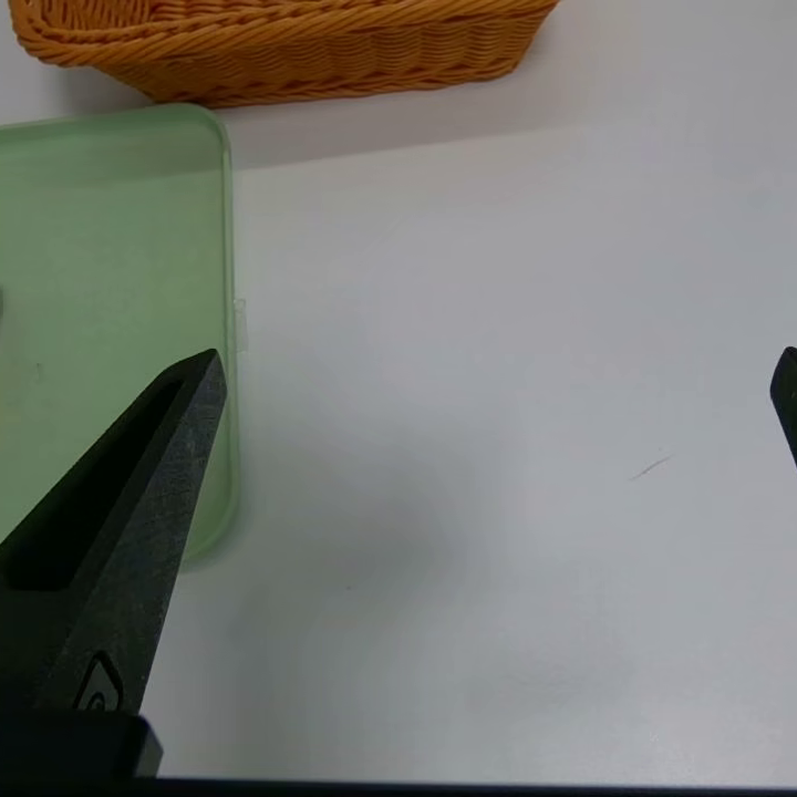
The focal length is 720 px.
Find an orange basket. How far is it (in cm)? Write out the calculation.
Pixel: (219, 53)
Opposite edges: (31, 53), (524, 53)
Size in pixels = 524 - 31 = 493 px
Real size ≈ 25.5 cm
Depth = focal length * real size / size in pixels = 720 * 25.5 / 493 = 37.2 cm
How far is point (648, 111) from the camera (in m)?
0.419
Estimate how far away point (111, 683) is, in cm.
7.4
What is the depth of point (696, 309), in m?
0.374
